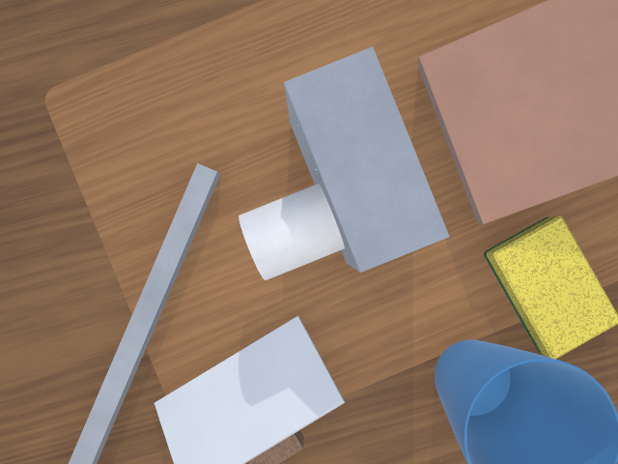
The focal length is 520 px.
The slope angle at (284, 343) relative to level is 30 deg.
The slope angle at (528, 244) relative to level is 0 deg.
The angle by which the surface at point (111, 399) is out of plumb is 90 deg.
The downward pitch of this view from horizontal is 89 deg.
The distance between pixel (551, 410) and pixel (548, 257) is 11.3cm.
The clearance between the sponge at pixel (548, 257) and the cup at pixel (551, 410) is 2.5cm.
